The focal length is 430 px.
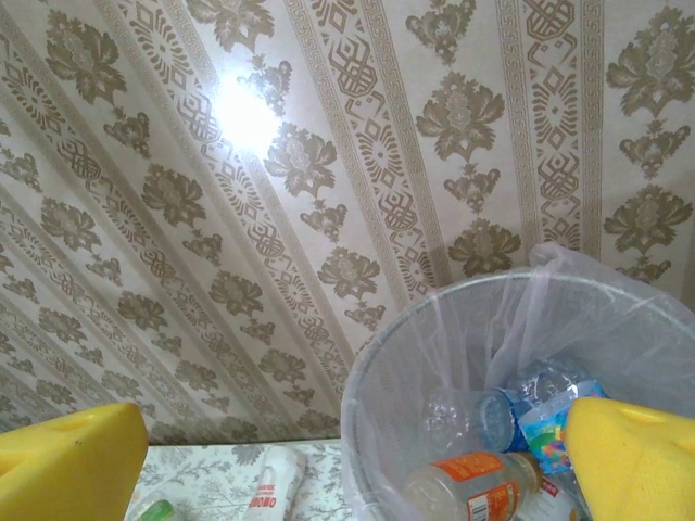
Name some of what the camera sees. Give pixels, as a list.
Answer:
- orange-labelled clear plastic bottle (467, 490)

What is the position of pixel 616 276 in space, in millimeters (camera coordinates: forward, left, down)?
(355, -224, 14)

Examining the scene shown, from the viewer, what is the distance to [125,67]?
0.347 m

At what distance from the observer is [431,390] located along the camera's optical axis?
1.376ft

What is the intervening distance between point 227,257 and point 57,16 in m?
0.251

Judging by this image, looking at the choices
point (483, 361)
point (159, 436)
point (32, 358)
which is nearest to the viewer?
point (483, 361)

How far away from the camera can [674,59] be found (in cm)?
29.5

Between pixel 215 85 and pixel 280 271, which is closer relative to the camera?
pixel 215 85

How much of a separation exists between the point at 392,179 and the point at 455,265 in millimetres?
116

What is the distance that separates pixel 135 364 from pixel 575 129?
622mm

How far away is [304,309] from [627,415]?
0.434 m

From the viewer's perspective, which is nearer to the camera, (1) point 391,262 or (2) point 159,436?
(1) point 391,262

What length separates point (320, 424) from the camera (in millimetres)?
650

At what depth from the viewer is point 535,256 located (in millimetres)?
405

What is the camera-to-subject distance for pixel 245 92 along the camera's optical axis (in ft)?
1.143

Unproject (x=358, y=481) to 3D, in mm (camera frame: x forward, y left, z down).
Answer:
(285, -6, 150)

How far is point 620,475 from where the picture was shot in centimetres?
7.7

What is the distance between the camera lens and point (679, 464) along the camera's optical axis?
0.064 m
